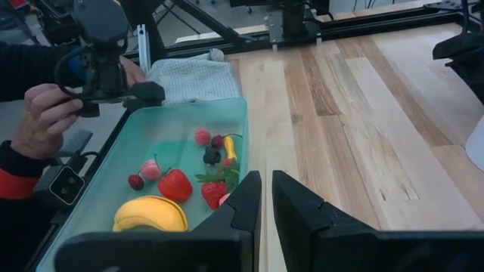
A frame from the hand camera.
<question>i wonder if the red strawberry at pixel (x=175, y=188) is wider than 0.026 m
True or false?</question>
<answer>true</answer>
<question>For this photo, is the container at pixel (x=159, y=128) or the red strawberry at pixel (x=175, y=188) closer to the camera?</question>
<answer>red strawberry</answer>
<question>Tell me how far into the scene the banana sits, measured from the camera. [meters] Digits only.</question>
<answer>0.292</answer>
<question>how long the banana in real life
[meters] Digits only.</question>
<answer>0.083</answer>
